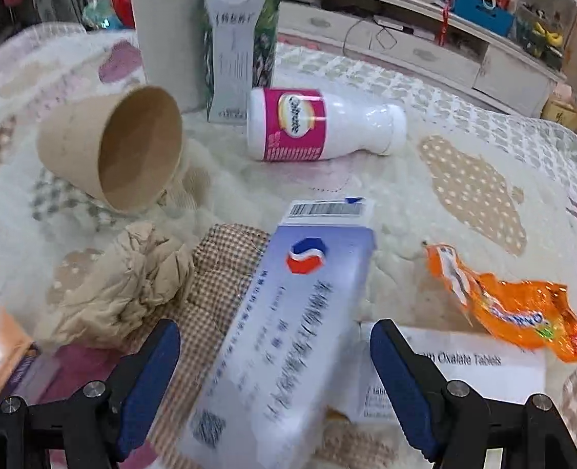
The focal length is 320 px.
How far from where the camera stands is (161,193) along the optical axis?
0.18 m

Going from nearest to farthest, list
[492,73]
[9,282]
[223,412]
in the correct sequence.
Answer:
1. [223,412]
2. [9,282]
3. [492,73]

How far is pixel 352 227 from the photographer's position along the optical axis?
0.13 m

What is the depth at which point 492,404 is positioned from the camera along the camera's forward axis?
0.07 metres

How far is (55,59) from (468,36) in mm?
1664

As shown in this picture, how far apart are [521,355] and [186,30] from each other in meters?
0.29

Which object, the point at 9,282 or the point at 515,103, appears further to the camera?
the point at 515,103

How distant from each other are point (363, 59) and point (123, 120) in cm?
154.4

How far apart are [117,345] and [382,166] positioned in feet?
0.67

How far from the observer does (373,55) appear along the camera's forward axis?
1.34 metres

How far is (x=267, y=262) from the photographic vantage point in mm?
135

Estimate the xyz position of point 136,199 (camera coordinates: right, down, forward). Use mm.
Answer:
(-91, -22, 174)

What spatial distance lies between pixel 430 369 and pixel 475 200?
0.587 feet

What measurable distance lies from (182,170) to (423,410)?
18.4cm

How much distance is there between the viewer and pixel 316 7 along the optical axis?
1.30m

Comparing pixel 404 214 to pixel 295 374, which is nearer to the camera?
pixel 295 374

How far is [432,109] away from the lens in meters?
0.29

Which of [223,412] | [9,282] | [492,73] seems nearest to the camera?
[223,412]

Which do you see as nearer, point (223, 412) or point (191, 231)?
point (223, 412)

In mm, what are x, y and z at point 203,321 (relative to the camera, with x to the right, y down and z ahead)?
(-40, 41, 143)

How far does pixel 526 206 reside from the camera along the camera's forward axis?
0.22m

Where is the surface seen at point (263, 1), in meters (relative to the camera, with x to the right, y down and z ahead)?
(-0.013, -0.148, 0.161)

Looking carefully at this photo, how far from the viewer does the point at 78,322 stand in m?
0.11
